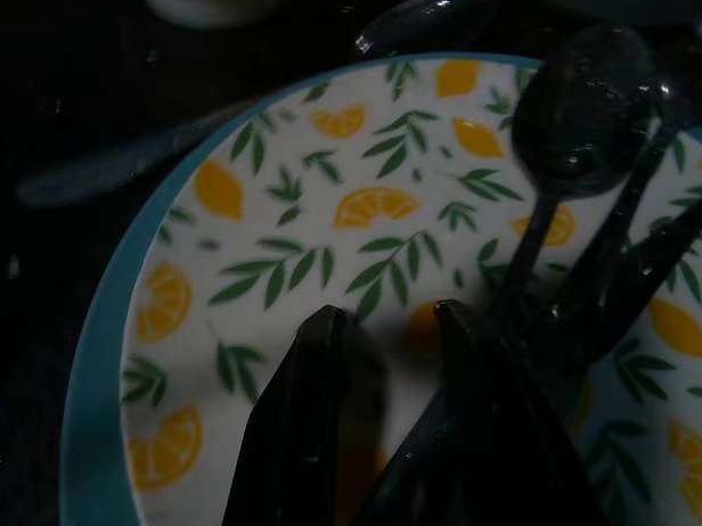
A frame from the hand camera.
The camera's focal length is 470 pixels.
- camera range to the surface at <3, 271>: 14.0 cm.
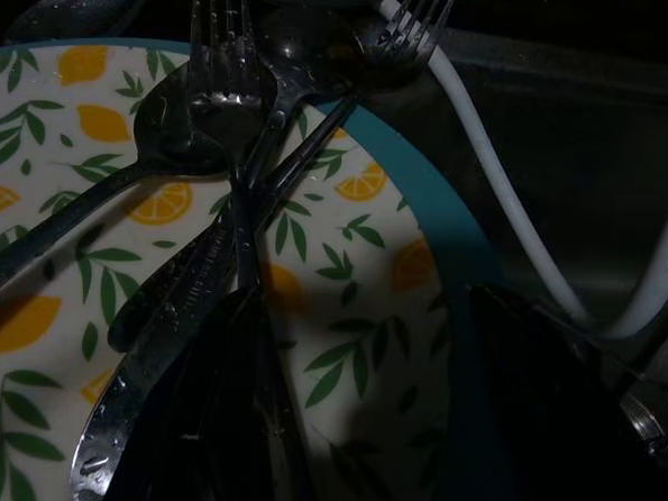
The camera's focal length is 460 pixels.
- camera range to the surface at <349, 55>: 17.1 cm.
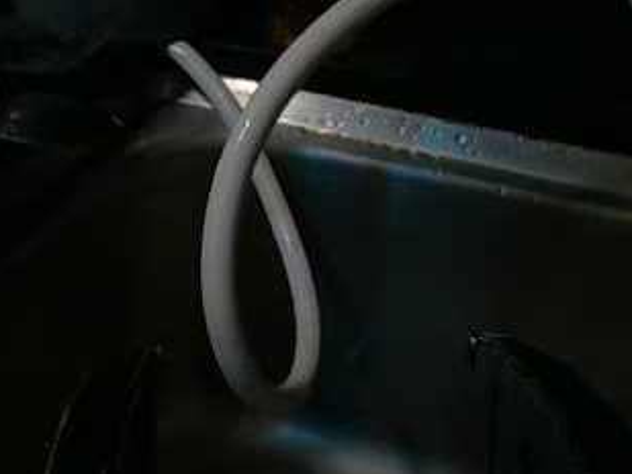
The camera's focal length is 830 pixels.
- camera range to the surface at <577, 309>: 40.9 cm.
